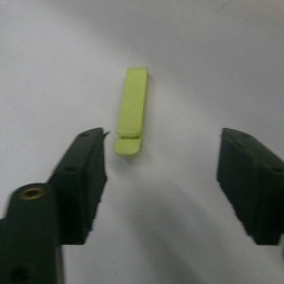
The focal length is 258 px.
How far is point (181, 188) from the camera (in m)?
0.128
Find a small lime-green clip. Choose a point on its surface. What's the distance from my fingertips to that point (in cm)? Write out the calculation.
Where the fingertips would meet: pixel (161, 156), depth ≈ 11.2 cm
Small lime-green clip: pixel (131, 110), depth ≈ 14.3 cm
Forward = object depth - fingertip depth = 14.3 - 11.2 = 3.1 cm
Right of the fingertips ≈ -1.4 cm
Down from the fingertips ≈ -2.4 cm
Straight-line distance = √(forward² + right² + down²) = √(3.1² + (-1.4)² + (-2.4)²) = 4.2 cm
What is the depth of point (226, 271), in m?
0.108
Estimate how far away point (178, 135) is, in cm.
14.5
